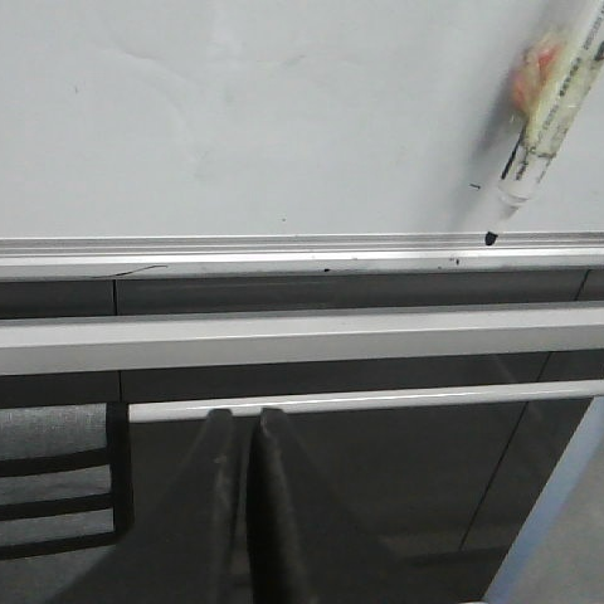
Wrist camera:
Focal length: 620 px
Q: Where's the marker at (x=555, y=78) relative to you, gripper frame, all three ways? Report lengths in cm. Digits only. Positive means left and up and forward.
A: (-11.7, 5.9, 14.6)
